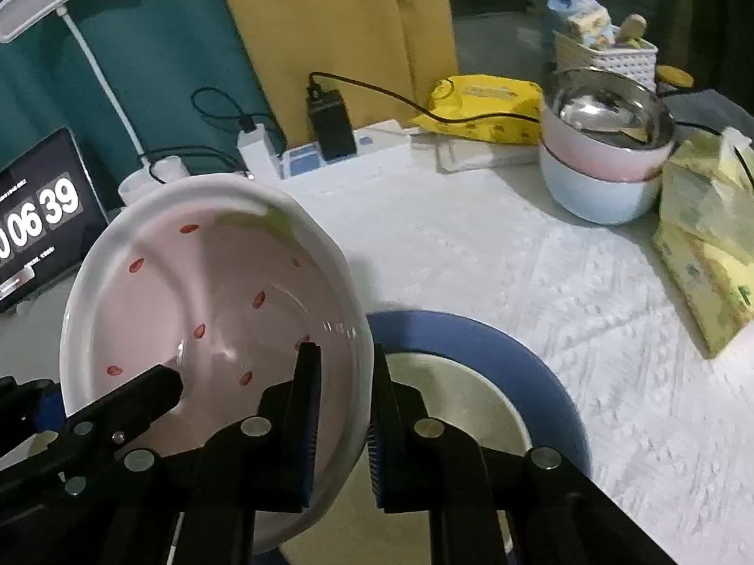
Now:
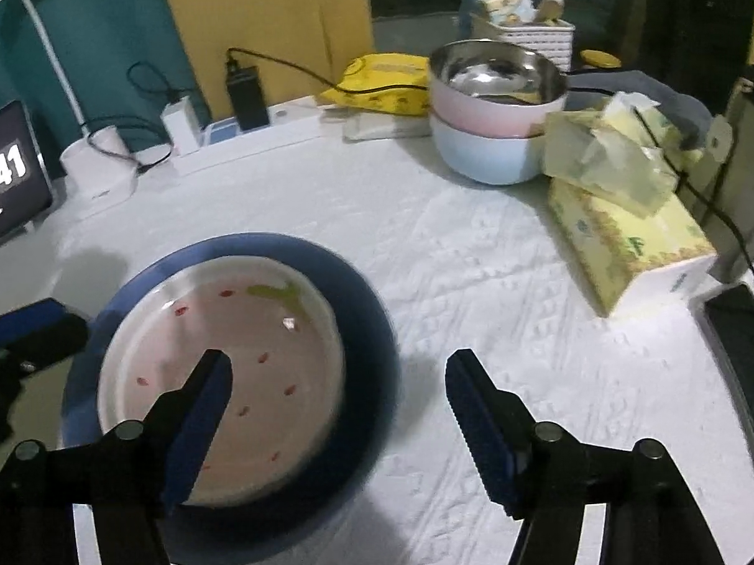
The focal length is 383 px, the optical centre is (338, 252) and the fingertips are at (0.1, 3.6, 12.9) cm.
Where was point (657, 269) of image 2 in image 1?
out of view
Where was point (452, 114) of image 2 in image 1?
[570, 155]
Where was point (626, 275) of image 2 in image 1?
[736, 324]
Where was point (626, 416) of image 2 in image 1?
[726, 453]
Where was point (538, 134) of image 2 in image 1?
[653, 177]
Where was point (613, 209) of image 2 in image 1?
[722, 256]
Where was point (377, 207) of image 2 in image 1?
[490, 250]
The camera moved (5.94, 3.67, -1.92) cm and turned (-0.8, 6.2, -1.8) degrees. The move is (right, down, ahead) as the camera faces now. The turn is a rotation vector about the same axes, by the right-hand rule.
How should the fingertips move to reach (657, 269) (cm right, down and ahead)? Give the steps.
Same point in image 1: out of view, so can't triangulate
Depth: about 17.2 cm
Right of the camera: about 19.3 cm
Down from the camera: about 1.1 cm
From the fingertips = (right, down, depth) - fingertips = (19.3, 1.1, 17.2) - (0.1, 3.6, 12.9) = (19.2, -2.5, 4.3) cm
Between the fingers? no
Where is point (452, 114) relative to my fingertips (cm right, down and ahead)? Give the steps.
Same point in image 1: (570, 155)
Lens distortion: too large to triangulate
Depth: about 27.0 cm
Right of the camera: about 8.7 cm
Down from the camera: about -10.5 cm
From the fingertips = (right, down, depth) - fingertips = (8.7, -10.5, 27.0) - (0.1, 3.6, 12.9) = (8.6, -14.1, 14.1) cm
Between the fingers? no
